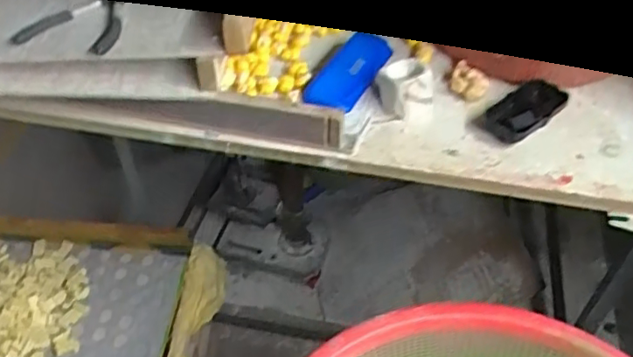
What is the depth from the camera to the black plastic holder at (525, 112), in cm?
64.6
